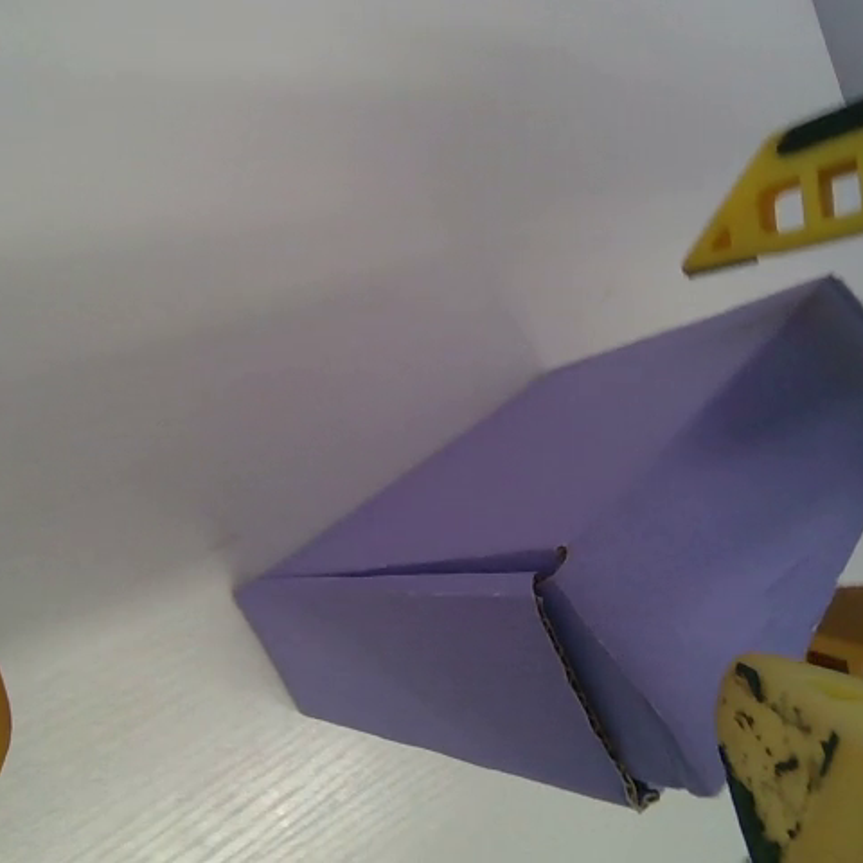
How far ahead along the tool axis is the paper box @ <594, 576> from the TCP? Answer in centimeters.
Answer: 1.5 cm
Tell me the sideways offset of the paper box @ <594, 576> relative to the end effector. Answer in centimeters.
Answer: 3.3 cm right
